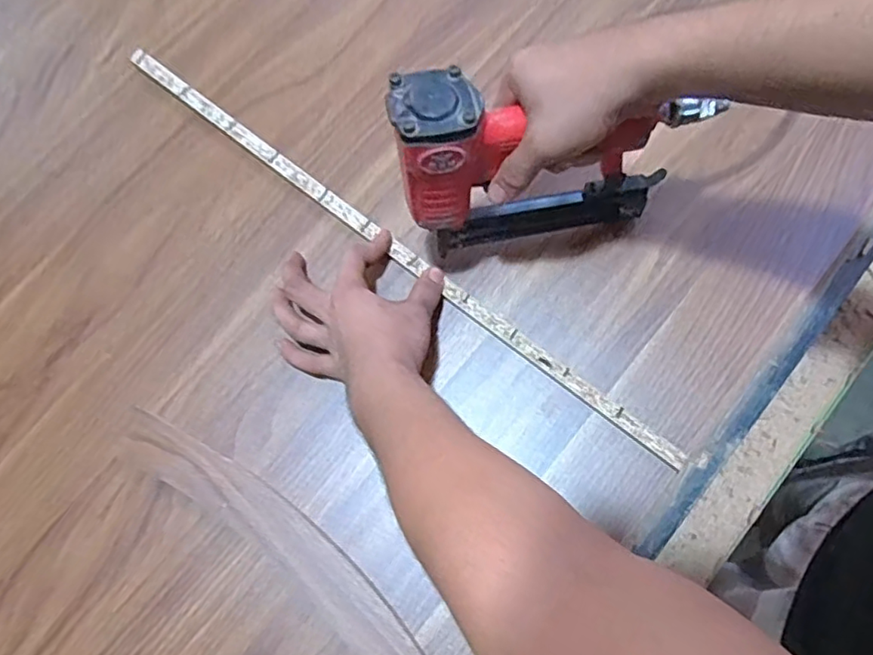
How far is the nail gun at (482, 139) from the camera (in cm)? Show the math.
Endpoints: (400, 161), (731, 102)
Actual span ≈ 26.8 cm
Span in pixels = √((731 - 400)² + (161 - 102)²) = 336 px
Focal length ≈ 600 px
Depth = focal length · actual span / span in pixels = 600 · 26.8 / 336 = 47.9 cm
